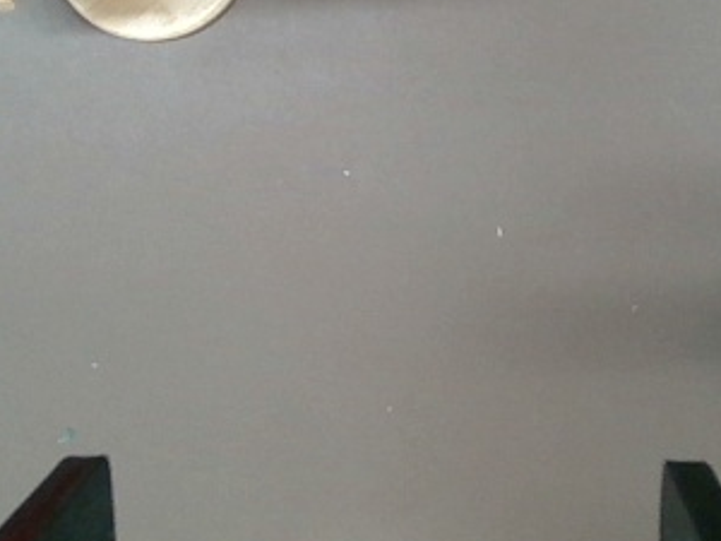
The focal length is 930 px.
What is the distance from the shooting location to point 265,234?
60.3 cm

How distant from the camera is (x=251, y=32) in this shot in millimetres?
579

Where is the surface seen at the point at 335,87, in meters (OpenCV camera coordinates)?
(-0.015, -0.115, 0.580)

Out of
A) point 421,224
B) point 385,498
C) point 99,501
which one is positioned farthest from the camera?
point 385,498

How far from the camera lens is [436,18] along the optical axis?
56.5cm

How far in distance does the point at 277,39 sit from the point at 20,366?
0.271 meters

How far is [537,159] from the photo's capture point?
0.576 meters

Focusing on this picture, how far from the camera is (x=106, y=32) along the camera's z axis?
58.7 cm

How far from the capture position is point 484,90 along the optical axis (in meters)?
0.571

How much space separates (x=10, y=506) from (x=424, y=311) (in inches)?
11.97

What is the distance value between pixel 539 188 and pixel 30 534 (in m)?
0.481

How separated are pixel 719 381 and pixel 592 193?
0.147 metres

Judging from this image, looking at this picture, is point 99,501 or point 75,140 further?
point 75,140

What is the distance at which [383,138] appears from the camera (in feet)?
1.913

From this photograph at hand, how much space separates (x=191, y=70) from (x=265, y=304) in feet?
0.510

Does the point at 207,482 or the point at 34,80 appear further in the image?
the point at 207,482

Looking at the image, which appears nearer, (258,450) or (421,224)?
(421,224)

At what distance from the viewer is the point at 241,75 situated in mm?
585

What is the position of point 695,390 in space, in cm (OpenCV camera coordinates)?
(21.6, 7.7, 59.4)

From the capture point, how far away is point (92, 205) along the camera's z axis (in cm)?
61.1

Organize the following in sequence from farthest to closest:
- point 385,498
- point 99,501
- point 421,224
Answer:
point 385,498
point 421,224
point 99,501

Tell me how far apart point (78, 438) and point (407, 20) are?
0.346m

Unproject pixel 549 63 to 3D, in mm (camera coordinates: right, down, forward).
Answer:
(118, -129, 563)
